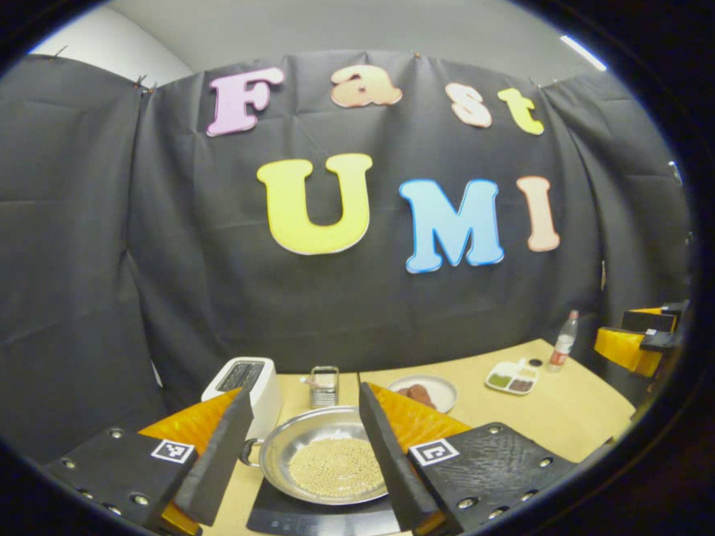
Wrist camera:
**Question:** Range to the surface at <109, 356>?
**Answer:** 47.0 cm.

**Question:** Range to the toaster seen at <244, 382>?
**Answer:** 51.2 cm.

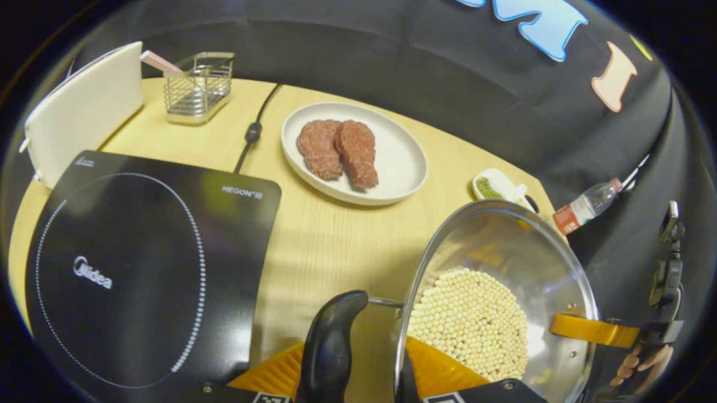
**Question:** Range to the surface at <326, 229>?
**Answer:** 26.0 cm.

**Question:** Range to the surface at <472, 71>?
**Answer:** 43.8 cm.

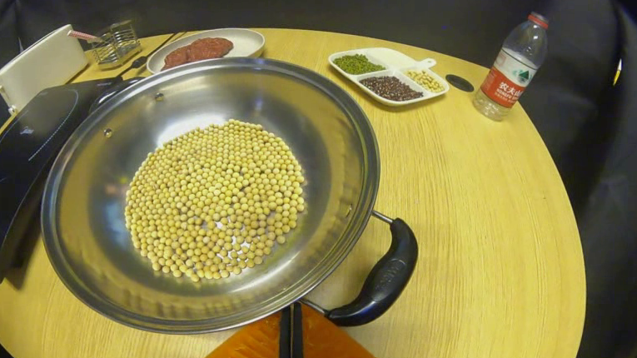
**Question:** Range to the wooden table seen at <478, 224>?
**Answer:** 22.2 cm.

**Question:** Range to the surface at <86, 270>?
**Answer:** 11.8 cm.

